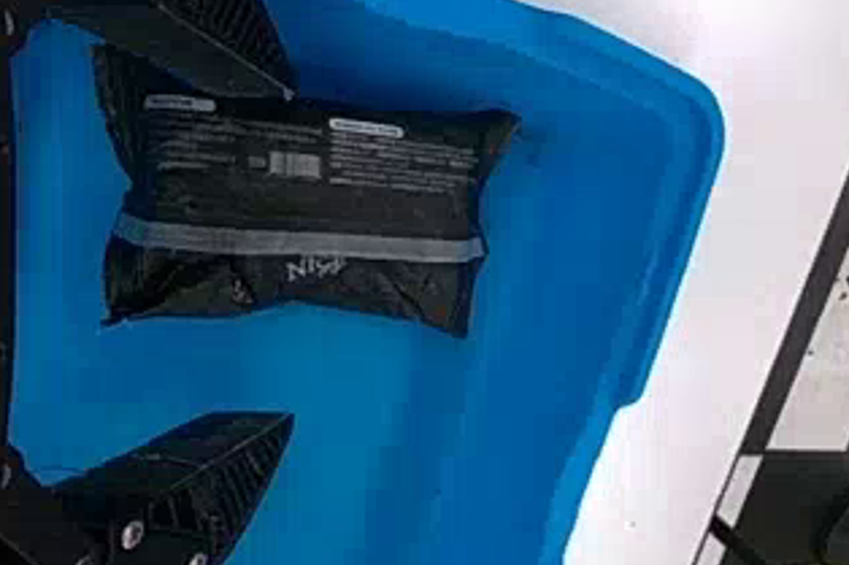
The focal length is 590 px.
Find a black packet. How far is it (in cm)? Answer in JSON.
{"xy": [301, 201], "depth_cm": 18.6}
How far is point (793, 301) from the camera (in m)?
0.365
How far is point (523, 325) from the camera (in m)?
0.255
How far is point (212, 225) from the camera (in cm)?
17.7
